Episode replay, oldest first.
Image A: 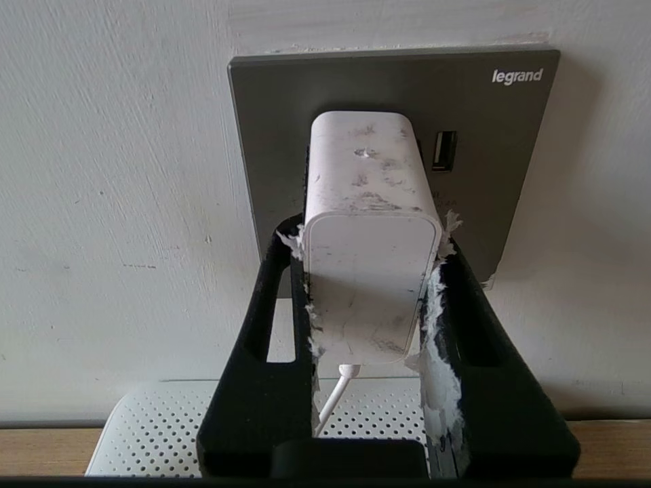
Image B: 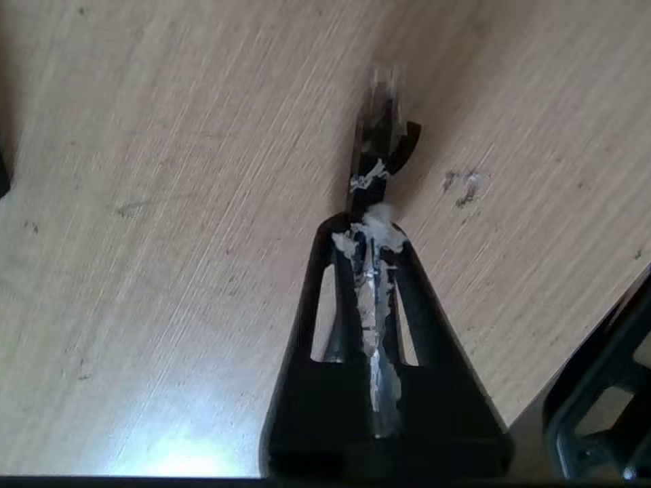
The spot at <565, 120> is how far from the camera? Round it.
12 centimeters
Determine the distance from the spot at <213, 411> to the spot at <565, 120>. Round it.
14 centimeters
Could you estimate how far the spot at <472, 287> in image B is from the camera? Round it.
14 centimeters
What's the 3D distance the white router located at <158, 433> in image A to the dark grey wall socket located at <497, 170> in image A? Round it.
18 centimeters
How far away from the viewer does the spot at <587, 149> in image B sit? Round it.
12 centimeters
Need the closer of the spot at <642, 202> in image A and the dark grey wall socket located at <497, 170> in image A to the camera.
the dark grey wall socket located at <497, 170> in image A
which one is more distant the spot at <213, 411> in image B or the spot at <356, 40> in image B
the spot at <213, 411> in image B
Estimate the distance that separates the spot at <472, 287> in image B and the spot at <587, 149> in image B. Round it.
5 centimeters
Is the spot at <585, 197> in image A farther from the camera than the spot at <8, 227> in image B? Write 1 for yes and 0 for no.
1
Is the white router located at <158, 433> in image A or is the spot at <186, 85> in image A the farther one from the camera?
the white router located at <158, 433> in image A
